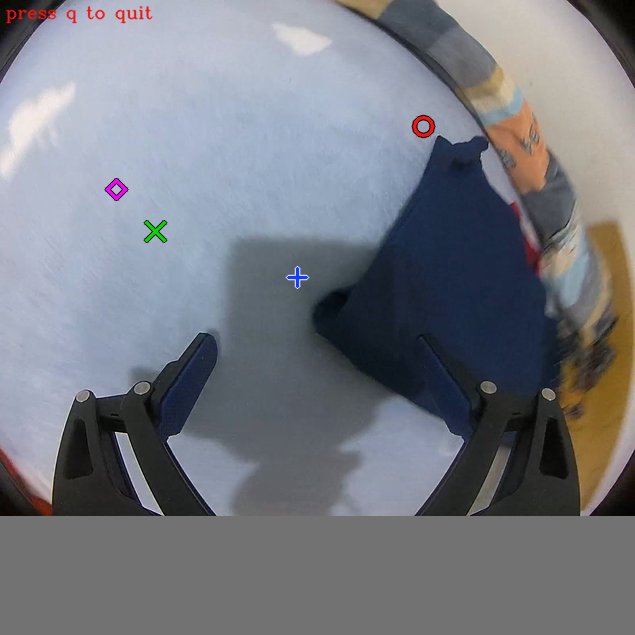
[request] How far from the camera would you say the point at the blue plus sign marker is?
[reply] 5.5 inches.
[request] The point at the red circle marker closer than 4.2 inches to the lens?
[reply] No.
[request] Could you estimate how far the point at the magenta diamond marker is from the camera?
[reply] 3.9 inches.
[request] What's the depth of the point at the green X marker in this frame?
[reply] 4.2 inches.
